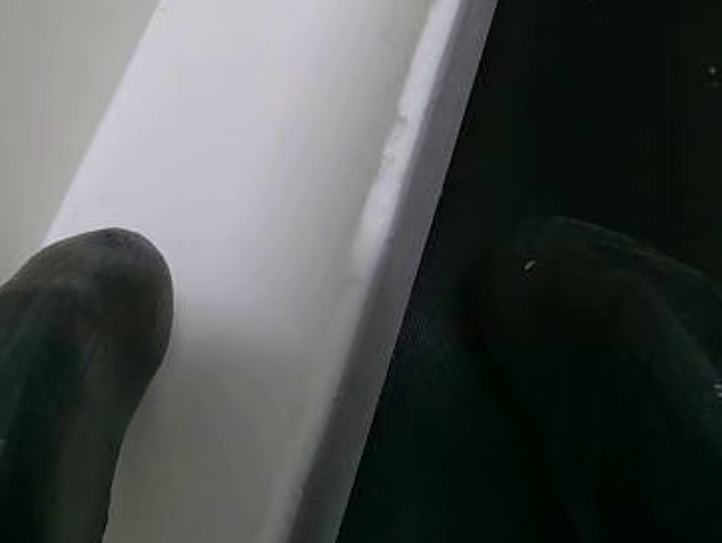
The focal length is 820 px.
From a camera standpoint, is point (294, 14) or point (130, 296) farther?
point (294, 14)

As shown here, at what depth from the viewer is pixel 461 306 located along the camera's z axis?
0.101 m

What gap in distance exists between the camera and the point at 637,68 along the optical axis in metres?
0.118

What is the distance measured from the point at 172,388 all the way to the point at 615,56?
0.077m

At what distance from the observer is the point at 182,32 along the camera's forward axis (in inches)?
5.71

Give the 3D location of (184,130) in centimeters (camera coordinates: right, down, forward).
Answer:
(-3.0, -2.4, 13.5)

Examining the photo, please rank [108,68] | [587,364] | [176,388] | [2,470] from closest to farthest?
[2,470] < [587,364] < [176,388] < [108,68]

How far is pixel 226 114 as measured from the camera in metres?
0.135

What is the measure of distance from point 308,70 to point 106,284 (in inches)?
2.67

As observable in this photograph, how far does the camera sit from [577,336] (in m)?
0.078

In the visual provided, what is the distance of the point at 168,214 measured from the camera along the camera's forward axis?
0.126 meters

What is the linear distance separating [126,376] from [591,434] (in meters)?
0.044

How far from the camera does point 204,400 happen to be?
3.97 inches

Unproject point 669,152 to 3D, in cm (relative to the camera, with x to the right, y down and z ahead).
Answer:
(4.0, -1.6, 11.2)

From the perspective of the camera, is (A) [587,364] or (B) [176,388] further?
(B) [176,388]

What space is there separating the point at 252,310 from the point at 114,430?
3.5 cm

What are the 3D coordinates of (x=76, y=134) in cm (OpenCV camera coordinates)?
(-4.9, -2.3, 13.4)

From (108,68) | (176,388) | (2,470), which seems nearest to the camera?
(2,470)

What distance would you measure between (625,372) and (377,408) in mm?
35

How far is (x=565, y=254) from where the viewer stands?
0.271 feet

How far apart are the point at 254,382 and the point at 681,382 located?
5.1 cm

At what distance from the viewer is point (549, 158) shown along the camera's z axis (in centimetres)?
11.2
